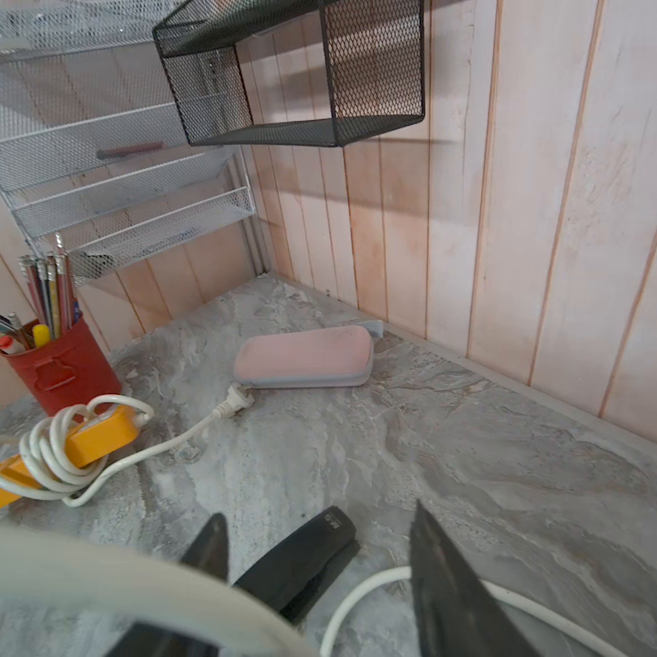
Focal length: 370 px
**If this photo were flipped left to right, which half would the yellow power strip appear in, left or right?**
right

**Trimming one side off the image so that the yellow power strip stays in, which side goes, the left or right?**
right

